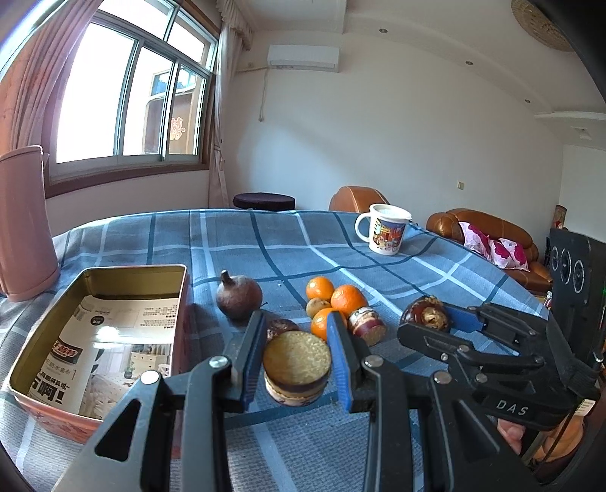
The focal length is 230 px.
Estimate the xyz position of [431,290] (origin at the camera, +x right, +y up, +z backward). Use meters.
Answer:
(0.234, -0.055, -0.350)

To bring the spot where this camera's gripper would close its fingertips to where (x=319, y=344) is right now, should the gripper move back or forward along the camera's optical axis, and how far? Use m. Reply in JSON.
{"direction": "back", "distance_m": 0.029}

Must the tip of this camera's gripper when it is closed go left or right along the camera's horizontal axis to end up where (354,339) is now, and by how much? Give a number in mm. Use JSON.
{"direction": "right", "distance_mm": 26}

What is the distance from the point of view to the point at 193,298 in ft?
0.863

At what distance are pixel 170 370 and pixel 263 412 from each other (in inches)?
2.87

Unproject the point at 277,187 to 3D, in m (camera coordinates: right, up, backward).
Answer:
(-0.212, 0.806, -2.534)

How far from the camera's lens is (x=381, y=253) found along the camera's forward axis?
19.61 inches

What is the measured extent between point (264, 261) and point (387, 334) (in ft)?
0.761

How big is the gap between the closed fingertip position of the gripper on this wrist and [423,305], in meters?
0.093

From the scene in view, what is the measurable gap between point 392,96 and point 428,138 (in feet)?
2.093

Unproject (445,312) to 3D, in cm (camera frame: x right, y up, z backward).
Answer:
(11.2, -4.0, -14.5)

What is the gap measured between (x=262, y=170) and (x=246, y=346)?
2.618 metres

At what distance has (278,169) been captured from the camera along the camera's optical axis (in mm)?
2453

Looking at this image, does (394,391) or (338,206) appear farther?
(338,206)

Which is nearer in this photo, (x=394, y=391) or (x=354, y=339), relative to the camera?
(x=394, y=391)

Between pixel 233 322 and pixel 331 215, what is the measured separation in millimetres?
391

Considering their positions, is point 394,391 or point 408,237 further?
point 408,237

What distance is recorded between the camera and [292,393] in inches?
3.70

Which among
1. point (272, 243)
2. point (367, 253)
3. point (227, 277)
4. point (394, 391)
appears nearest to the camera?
point (394, 391)

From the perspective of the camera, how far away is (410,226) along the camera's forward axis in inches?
22.18

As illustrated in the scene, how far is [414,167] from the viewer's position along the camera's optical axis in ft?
7.490

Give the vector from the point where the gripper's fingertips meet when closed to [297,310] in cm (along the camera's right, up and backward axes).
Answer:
(0.2, -2.7, -14.1)

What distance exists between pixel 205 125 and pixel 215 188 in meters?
0.696

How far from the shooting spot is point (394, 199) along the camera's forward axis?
245.7 centimetres

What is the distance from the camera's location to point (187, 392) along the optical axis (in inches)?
2.35

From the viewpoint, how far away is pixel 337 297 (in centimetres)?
24.7

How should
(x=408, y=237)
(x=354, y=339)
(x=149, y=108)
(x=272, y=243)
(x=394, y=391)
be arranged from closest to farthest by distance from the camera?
1. (x=394, y=391)
2. (x=354, y=339)
3. (x=272, y=243)
4. (x=408, y=237)
5. (x=149, y=108)
